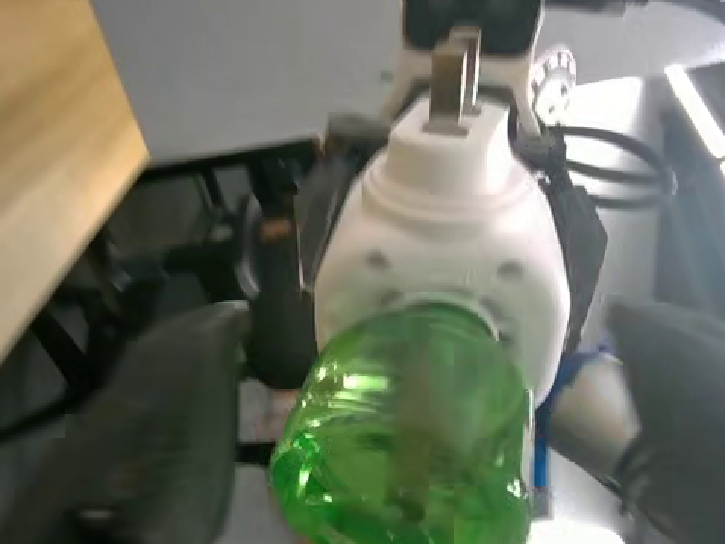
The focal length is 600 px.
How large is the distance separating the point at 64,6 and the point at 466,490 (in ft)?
1.771

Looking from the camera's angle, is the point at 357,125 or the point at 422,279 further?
the point at 357,125

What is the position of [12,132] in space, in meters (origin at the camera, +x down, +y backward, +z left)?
(-0.090, -0.389, 0.225)

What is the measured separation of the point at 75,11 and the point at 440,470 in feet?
1.805

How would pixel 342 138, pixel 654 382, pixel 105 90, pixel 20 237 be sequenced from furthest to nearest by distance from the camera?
pixel 105 90, pixel 20 237, pixel 342 138, pixel 654 382

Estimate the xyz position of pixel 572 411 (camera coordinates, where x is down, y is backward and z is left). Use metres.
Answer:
(0.070, -0.300, -0.105)

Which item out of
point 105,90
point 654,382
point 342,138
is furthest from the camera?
point 105,90

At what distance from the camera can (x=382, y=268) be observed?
0.113 metres

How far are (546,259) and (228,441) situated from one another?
0.067 metres

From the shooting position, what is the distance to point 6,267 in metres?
0.354

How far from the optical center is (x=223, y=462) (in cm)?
8.7

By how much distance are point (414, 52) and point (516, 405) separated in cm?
12.8

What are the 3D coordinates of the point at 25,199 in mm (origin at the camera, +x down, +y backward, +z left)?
(-46, -385, 214)

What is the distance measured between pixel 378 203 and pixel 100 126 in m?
0.473

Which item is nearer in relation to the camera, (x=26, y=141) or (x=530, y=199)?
(x=530, y=199)

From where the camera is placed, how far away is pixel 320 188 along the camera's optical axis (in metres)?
0.174

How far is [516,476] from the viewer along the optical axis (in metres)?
0.095

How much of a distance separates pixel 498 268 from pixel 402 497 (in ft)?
0.149

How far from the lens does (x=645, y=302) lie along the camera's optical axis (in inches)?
3.85

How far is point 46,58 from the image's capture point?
0.448 meters

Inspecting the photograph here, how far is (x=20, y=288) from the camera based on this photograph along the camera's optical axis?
1.192ft

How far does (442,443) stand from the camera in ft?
0.281

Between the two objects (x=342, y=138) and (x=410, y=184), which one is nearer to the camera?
(x=410, y=184)
